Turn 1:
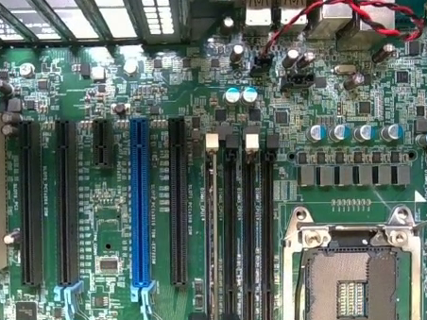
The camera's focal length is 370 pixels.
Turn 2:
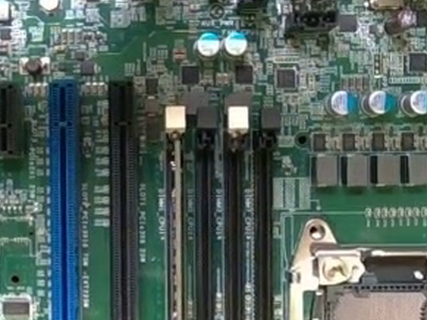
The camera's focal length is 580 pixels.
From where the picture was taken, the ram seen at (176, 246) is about nineteen centimetres away.
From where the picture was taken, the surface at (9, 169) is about twenty centimetres away.
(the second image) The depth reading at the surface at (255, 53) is twenty-one centimetres.
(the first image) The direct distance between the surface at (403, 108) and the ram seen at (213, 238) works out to thirteen centimetres.
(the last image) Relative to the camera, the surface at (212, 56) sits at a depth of twenty centimetres.
